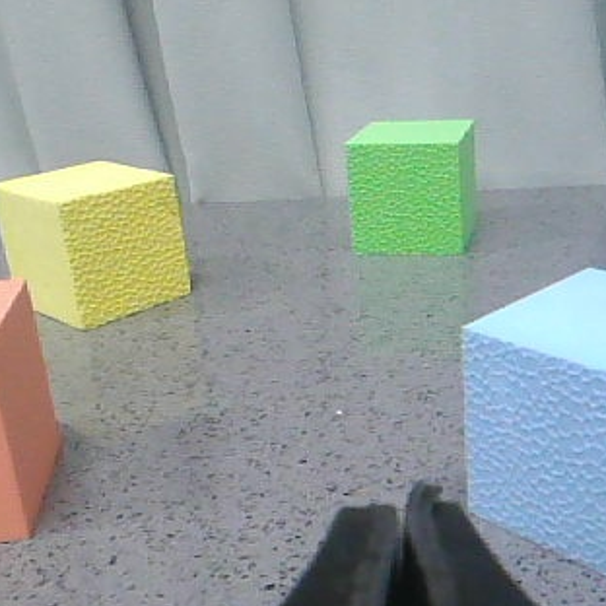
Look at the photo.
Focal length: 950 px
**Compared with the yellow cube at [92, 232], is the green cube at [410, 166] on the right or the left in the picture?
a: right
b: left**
a

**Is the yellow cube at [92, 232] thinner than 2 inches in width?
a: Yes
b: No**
b

